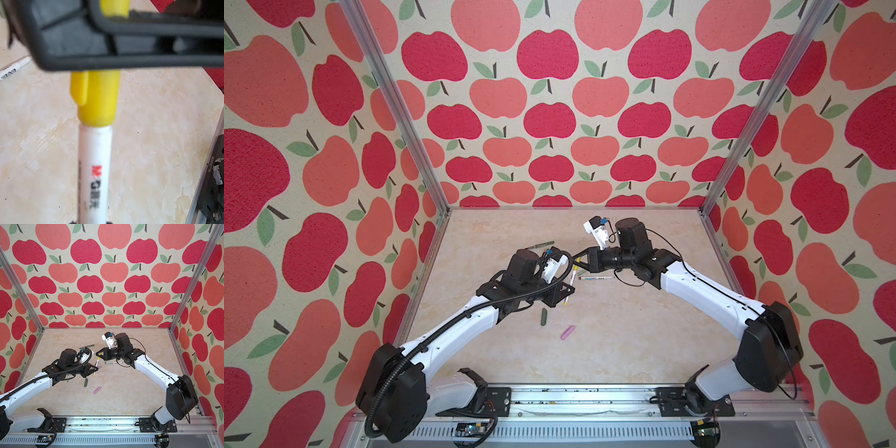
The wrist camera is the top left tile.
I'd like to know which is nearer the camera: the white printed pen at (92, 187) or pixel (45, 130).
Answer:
Closer: the white printed pen at (92, 187)
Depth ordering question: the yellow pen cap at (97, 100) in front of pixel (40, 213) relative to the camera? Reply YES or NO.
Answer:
YES
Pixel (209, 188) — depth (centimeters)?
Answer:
42.9 cm, roughly.
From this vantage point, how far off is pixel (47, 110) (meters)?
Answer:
The depth is 0.300 m.
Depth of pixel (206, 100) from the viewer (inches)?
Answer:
Roughly 22.3 in.
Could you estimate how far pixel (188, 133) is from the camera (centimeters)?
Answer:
I'd say 47.4 cm.
